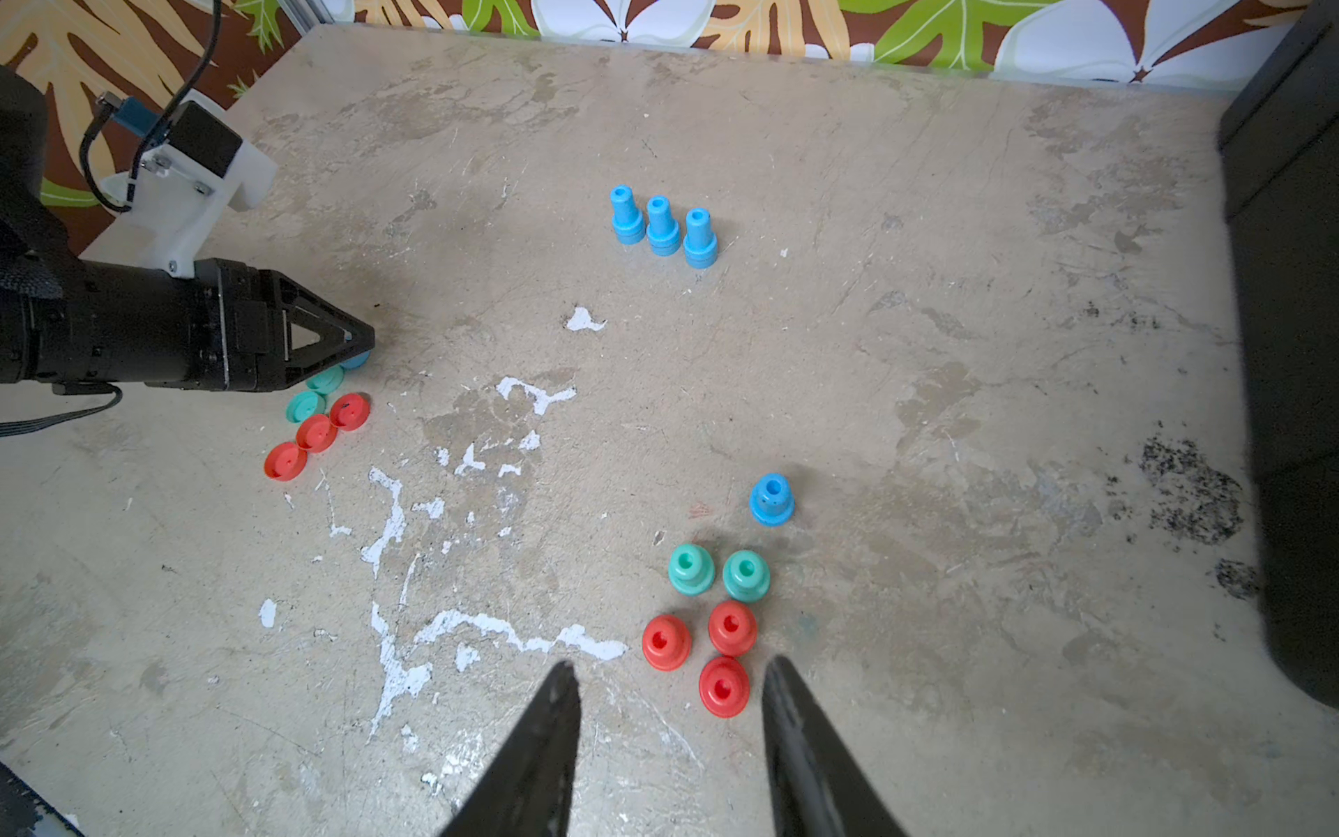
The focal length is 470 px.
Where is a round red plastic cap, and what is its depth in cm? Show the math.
Pixel: (667, 640)
Endpoints: (667, 614), (667, 671)
Size in pixels = 671 − 614 = 57 px
Actual size ≈ 2.8 cm
Depth = focal length × actual size / size in pixels = 470 × 2.8 / 57 = 23.1 cm
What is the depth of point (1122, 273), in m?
0.321
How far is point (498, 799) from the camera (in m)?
0.062
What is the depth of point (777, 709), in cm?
8.3
